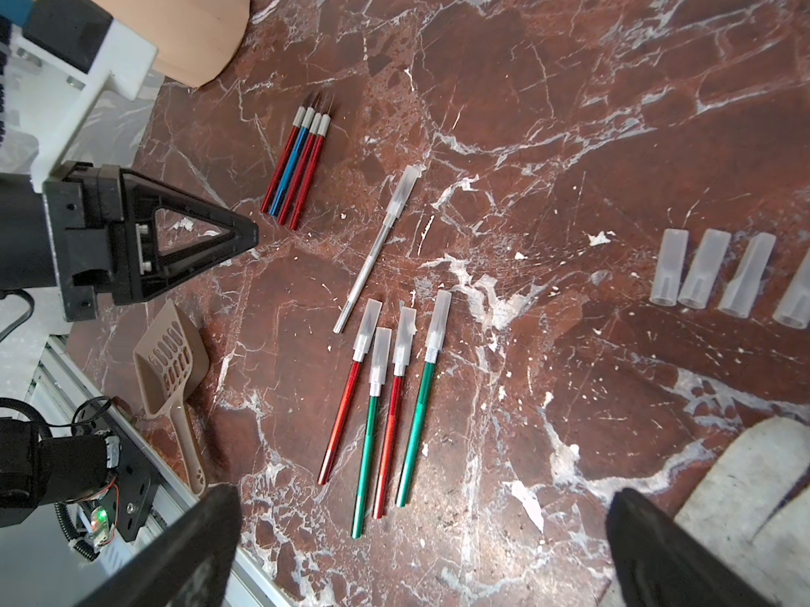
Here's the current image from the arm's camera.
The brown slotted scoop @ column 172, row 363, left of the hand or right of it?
Easy: left.
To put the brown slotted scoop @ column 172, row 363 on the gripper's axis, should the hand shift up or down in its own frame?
In the gripper's own frame, pointing straight at the brown slotted scoop @ column 172, row 363 requires the gripper to move down.
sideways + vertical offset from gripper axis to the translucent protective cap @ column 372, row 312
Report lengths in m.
Shift 0.041 m to the left and 0.063 m down.
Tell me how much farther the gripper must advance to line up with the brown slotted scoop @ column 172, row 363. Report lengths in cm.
Around 28.2 cm to go.
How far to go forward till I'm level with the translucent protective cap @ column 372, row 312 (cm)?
19.9 cm along the approach axis.
